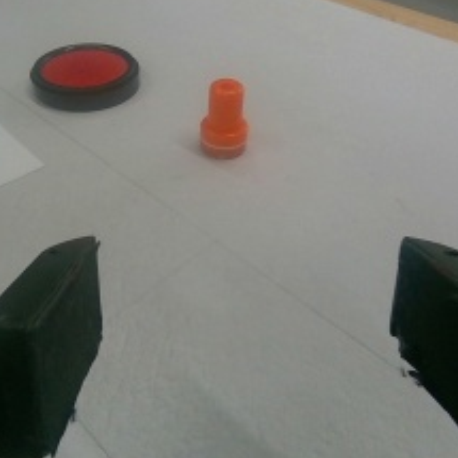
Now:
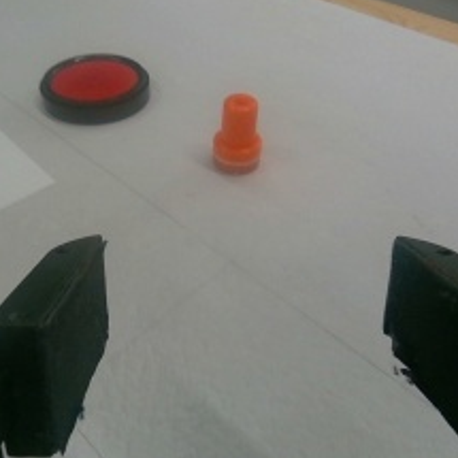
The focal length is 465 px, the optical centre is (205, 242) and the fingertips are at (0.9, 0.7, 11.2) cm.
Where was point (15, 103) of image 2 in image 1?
[7, 91]
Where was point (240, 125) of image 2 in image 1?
[225, 110]
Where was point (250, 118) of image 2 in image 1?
[236, 102]
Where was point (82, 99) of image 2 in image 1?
[72, 86]
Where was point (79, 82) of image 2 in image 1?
[69, 70]
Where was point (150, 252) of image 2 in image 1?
[135, 232]
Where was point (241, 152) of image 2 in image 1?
[227, 136]
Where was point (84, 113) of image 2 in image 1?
[73, 100]
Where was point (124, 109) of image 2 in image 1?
[114, 97]
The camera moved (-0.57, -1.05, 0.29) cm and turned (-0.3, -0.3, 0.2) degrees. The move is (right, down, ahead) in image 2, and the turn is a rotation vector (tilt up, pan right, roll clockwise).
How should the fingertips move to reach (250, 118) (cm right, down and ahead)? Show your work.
In image 1: (236, 102)
Lens distortion: small
Corrected for the turn = (236, 102) rotated by (0.3, 0.3, -0.2) degrees = (238, 99)
Shift in y = 99 - 118 = -19 px
Pixels from centre = 99 - 242 = -143 px
Depth = (focal length * move down - pixels from centre * move ahead) / shift = (465 * (-1.05) - (-143) * 0.29) / (-19) = (-488.25 - (-41.47)) / (-19) = -446.78 / (-19) = 23.5 cm
Right of the camera = (x - centre x) * depth / focal length = (250 - 205) * 23.5 / 465 = 2.3 cm
Down from the camera = (y - centre y) * depth / focal length = (118 - 242) * 23.5 / 465 = -6.3 cm
Offset = (right, down, depth) - fingertips = (2.3, -6.3, 23.5) - (0.9, 0.7, 11.2) = (1.4, -7.0, 12.3) cm
Between the fingers? no
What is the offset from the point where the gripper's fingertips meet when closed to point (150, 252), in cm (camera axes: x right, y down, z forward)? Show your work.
In image 1: (135, 232)
Lens distortion: small
Corrected for the turn = (135, 232) rotated by (0.3, 0.3, -0.2) degrees = (137, 230)
Shift in y = 230 - 252 = -22 px
Pixels from centre = 230 - 242 = -12 px
Depth = (focal length * move down - pixels from centre * move ahead) / shift = (465 * (-1.05) - (-12) * 0.29) / (-22) = (-488.25 - (-3.48)) / (-22) = -484.77 / (-22) = 22.0 cm
Right of the camera = (x - centre x) * depth / focal length = (150 - 205) * 22.0 / 465 = -2.6 cm
Down from the camera = (y - centre y) * depth / focal length = (252 - 242) * 22.0 / 465 = 0.5 cm
Offset = (right, down, depth) - fingertips = (-2.6, 0.5, 22.0) - (0.9, 0.7, 11.2) = (-3.5, -0.2, 10.8) cm
Between the fingers? no
